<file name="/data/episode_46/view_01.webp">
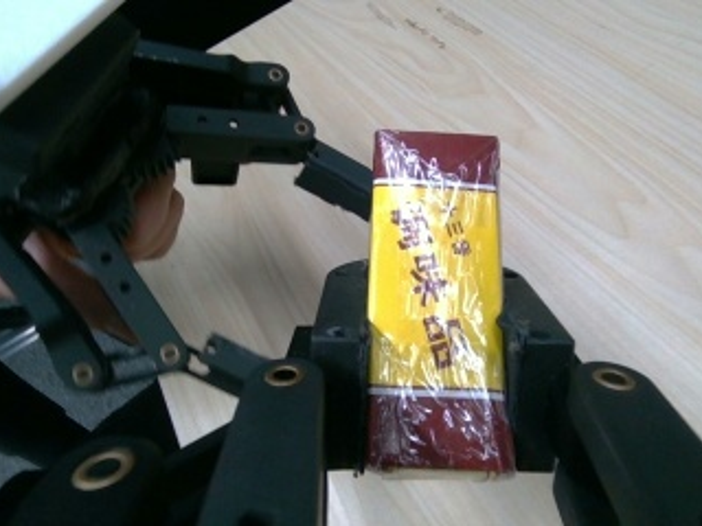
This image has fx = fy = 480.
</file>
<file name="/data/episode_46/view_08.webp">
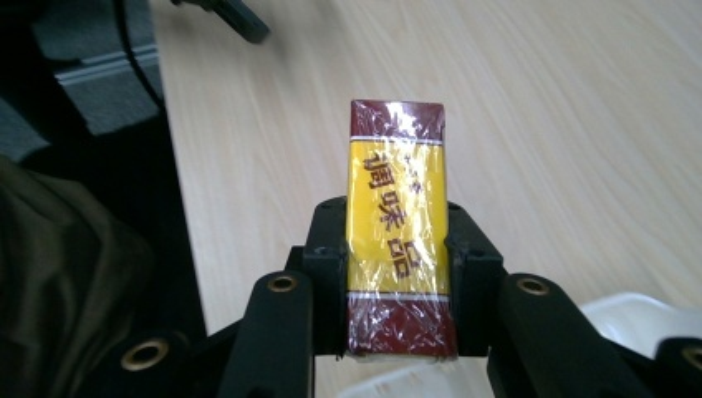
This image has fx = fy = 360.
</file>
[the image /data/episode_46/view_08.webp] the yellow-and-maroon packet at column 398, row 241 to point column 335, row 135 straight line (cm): 26.2
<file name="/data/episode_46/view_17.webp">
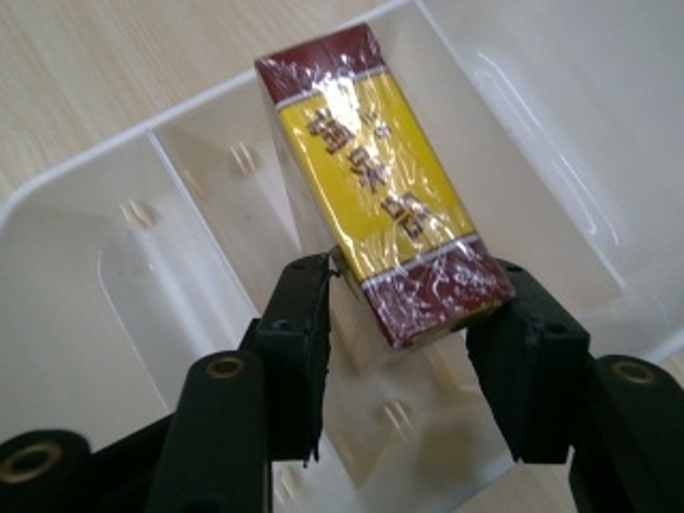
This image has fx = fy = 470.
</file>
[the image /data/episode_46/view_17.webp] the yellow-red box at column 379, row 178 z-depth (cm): 8.3
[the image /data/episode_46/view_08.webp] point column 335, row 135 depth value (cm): 33.4
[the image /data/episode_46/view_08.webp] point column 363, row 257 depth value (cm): 8.2
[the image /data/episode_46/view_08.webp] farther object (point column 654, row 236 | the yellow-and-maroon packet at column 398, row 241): point column 654, row 236
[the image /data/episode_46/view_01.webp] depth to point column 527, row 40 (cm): 31.5
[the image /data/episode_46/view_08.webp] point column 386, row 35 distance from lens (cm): 37.9
